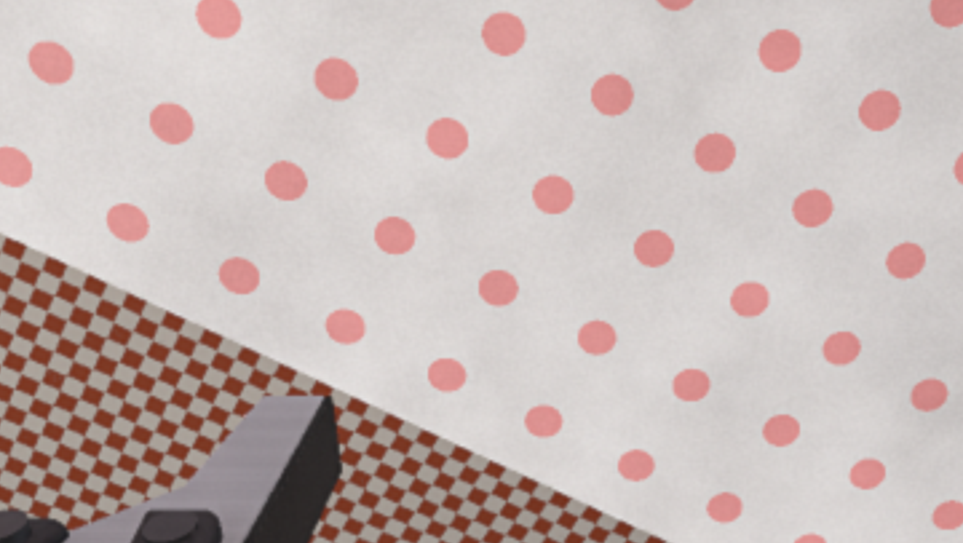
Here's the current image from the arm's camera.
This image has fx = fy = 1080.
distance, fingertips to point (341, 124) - 12.3 cm
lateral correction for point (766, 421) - Right
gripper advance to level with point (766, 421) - 10.5 cm
